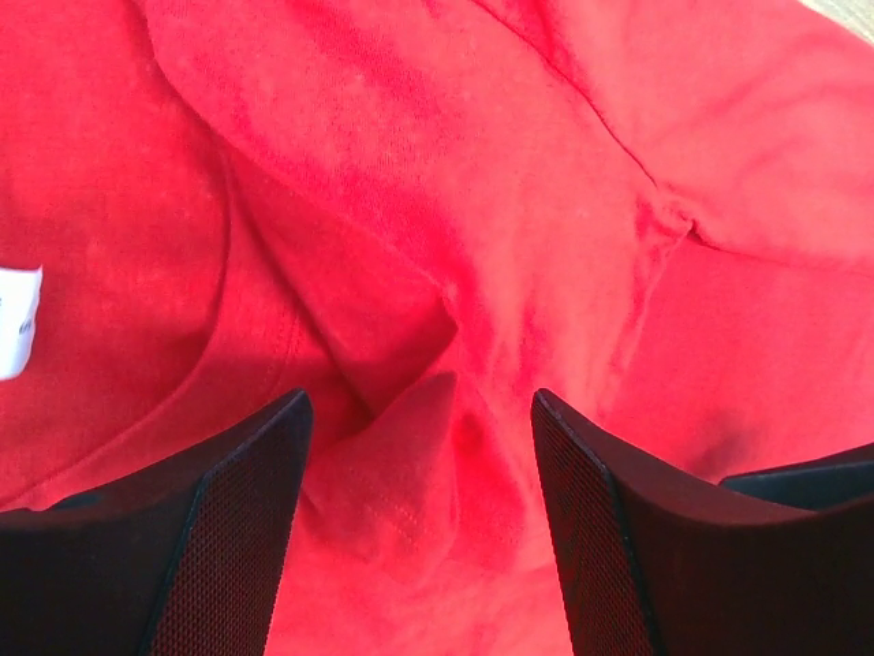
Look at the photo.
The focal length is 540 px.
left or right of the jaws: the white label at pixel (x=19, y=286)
Left.
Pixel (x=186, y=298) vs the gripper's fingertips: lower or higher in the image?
Higher.
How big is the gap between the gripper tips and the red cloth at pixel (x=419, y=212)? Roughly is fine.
Approx. 6 centimetres.
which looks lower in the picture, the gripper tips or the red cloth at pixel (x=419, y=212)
The gripper tips.
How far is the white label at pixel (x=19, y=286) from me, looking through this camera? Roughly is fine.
Approx. 11 centimetres.
